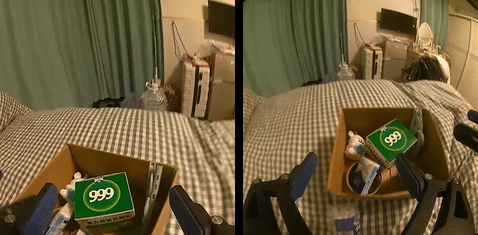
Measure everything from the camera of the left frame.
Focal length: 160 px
1. how far apart the small fridge at x=227, y=83 and the grey power strip at x=152, y=188
[feet] Leave out the unit.
5.6
2. how far apart pixel x=77, y=194 and pixel x=176, y=10
[feet] Leave out the unit.
6.9
3. how far apart pixel x=21, y=79 and pixel x=213, y=116
[feet] Leave out the unit.
6.2
4. how far apart pixel x=228, y=134 and pixel x=135, y=18
[feet] Leave out the unit.
6.2
5. In this picture, how far from the camera is the small fridge at x=227, y=83 in feet? Leave out the unit.
4.6
